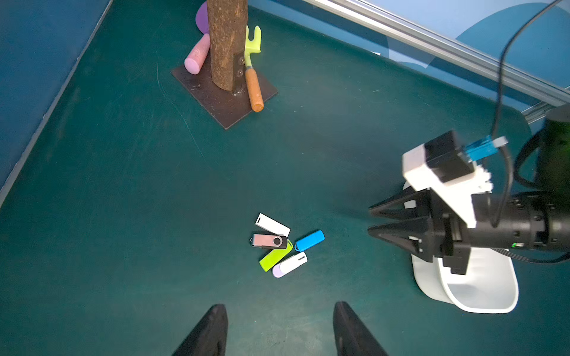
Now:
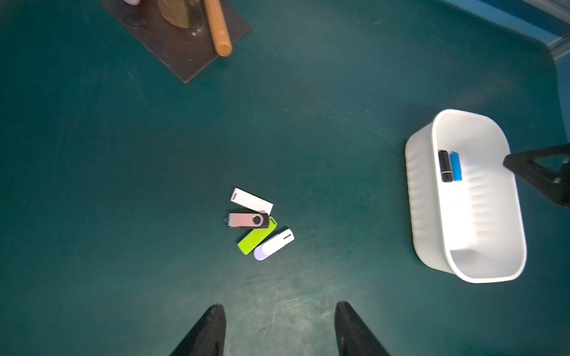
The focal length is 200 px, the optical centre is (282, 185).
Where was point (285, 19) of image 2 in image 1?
[303, 85]
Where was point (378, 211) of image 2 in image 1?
[380, 243]
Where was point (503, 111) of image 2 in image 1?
[487, 162]
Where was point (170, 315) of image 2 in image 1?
[198, 322]
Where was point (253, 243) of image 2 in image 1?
[272, 261]
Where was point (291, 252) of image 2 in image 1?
[304, 273]
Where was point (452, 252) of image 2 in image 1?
[450, 285]
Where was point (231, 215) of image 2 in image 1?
[255, 236]
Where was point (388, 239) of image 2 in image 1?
[390, 269]
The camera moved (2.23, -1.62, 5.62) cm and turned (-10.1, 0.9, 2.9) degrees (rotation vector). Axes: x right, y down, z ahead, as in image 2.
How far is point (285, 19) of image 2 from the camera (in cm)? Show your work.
Match in image 1: (303, 85)
Lens distortion: small, but non-square pixels can throw off triangulation
Depth by eye ≈ 32.9 cm
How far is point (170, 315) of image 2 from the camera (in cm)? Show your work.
Match in image 1: (198, 322)
Lens distortion: small, but non-square pixels can throw off triangulation
Depth by eye ≈ 23.4 cm
